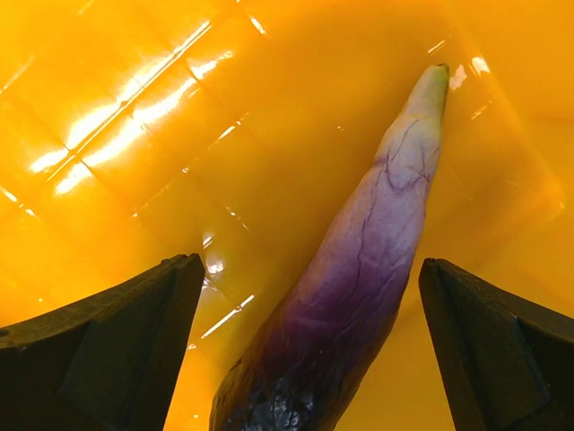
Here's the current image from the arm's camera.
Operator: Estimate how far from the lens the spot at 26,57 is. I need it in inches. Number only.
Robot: 5.1
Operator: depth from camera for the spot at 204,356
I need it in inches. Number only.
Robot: 6.7
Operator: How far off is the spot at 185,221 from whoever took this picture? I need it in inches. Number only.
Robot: 5.9
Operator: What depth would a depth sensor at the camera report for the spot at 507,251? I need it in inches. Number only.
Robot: 6.2
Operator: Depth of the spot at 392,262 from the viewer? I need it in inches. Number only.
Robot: 4.5
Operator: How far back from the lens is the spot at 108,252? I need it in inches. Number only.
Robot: 6.0
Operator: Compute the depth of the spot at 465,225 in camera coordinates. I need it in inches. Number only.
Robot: 6.2
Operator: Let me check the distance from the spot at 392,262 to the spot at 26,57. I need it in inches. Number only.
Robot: 5.2
